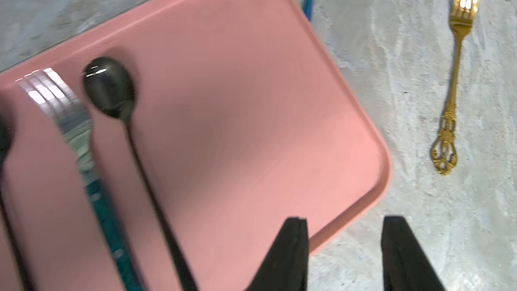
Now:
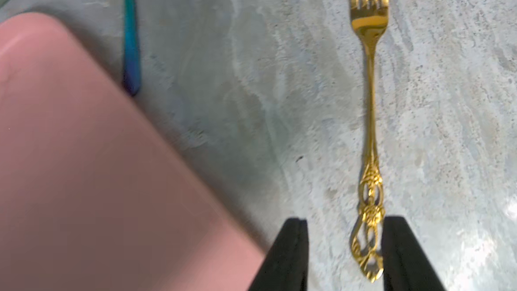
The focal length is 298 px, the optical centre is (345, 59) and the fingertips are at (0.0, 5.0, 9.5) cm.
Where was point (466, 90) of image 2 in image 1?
[515, 82]
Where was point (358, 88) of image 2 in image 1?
[448, 62]
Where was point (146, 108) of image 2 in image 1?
[313, 36]
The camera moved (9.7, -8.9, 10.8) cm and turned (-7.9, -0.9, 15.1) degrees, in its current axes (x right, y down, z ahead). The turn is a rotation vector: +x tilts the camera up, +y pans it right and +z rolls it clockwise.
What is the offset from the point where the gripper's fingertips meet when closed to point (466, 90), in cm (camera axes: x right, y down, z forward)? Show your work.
In image 1: (515, 82)
Lens distortion: small
Corrected for the turn = (515, 82) rotated by (7.9, 0.9, -15.1) degrees = (518, -5)
Shift in y = -5 - 90 = -95 px
Pixels from centre = -5 - 59 = -64 px
Depth = (focal length × move down - pixels from centre × move ahead) / shift = (298 × (-8.9) - (-64) × 10.8) / (-95) = (-2652.2 - (-691.2)) / (-95) = -1961 / (-95) = 20.6 cm
Right of the camera = (x - centre x) × depth / focal length = (466 - 345) × 20.6 / 298 = 8.4 cm
Down from the camera = (y - centre y) × depth / focal length = (90 - 59) × 20.6 / 298 = 2.1 cm
Offset = (right, down, depth) - fingertips = (8.4, 2.1, 20.6) - (0.0, 5.0, 9.5) = (8.4, -2.9, 11.1) cm
Is that point where the fingertips would close? no
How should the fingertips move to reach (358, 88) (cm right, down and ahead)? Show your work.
In image 1: (448, 62)
Lens distortion: small
Corrected for the turn = (448, 62) rotated by (7.9, 0.9, -15.1) degrees = (446, -7)
Shift in y = -7 - 88 = -95 px
Pixels from centre = -7 - 59 = -66 px
Depth = (focal length × move down - pixels from centre × move ahead) / shift = (298 × (-8.9) - (-66) × 10.8) / (-95) = (-2652.2 - (-712.8)) / (-95) = -1939.4 / (-95) = 20.4 cm
Right of the camera ≈ 0.9 cm
Down from the camera ≈ 1.8 cm
Offset = (right, down, depth) - fingertips = (0.9, 1.8, 20.4) - (0.0, 5.0, 9.5) = (0.9, -3.2, 10.9) cm
Is that point where the fingertips would close? no
